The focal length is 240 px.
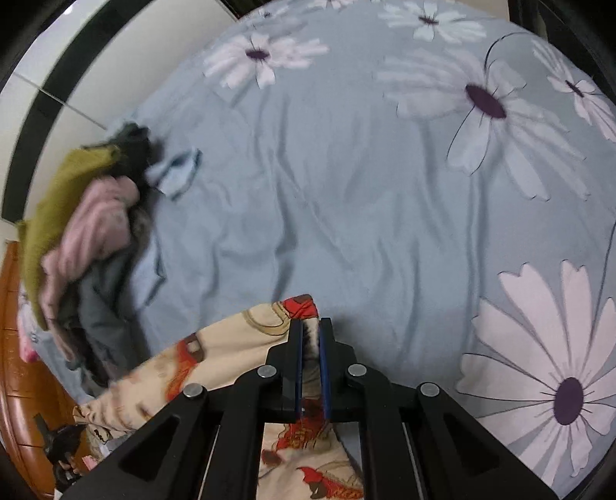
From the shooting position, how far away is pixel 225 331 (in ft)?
0.516

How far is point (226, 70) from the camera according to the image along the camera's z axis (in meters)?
0.275

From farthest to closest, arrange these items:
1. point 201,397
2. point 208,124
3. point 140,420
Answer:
point 208,124
point 140,420
point 201,397

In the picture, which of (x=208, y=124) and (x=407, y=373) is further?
(x=208, y=124)

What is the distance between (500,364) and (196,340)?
22.3 centimetres

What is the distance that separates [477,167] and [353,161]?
107mm

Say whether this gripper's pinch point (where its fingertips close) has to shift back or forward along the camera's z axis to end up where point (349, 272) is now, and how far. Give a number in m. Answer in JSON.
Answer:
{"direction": "forward", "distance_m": 0.048}

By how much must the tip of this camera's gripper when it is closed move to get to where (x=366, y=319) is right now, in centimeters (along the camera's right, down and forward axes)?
(4.1, 0.2, 3.6)

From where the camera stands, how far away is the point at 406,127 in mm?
169

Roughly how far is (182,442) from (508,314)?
0.610 feet

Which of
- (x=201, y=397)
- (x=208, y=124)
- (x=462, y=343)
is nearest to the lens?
(x=201, y=397)

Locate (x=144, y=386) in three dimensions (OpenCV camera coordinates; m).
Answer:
(-0.153, 0.114, 0.164)

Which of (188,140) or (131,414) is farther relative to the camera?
(188,140)

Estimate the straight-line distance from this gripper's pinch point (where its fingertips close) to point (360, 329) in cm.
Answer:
5.3

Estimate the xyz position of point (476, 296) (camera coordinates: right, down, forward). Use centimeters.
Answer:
(11.6, 2.1, 13.2)

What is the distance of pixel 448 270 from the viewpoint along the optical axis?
14.5 centimetres

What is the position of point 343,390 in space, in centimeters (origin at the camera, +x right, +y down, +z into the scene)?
(1.2, 4.1, 7.0)

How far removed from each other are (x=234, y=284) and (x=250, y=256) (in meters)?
0.031

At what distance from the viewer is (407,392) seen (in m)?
0.065

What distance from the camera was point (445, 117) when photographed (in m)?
0.155

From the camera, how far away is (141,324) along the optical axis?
26.9 cm

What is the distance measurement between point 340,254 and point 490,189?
0.134 meters

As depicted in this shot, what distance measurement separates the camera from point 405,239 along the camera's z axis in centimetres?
16.3

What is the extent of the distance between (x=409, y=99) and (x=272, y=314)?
22.3 centimetres

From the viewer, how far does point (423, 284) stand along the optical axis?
0.152m

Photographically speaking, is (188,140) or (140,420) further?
(188,140)

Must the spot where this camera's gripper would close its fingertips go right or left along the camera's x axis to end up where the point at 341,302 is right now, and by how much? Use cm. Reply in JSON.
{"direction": "right", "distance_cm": 2.4}
